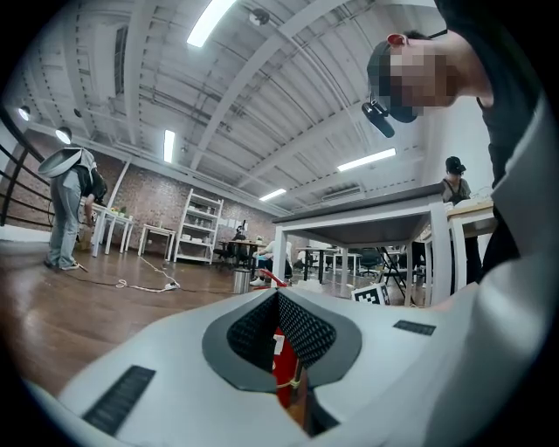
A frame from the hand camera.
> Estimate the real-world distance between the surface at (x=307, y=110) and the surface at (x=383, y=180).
approx. 342 centimetres
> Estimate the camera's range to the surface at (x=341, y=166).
approx. 252 centimetres
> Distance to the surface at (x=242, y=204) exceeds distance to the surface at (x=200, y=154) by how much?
approx. 225 centimetres
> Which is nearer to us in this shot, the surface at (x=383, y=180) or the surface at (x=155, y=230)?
the surface at (x=155, y=230)
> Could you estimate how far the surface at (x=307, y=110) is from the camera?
approx. 196 centimetres
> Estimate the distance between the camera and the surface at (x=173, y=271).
approx. 184 centimetres
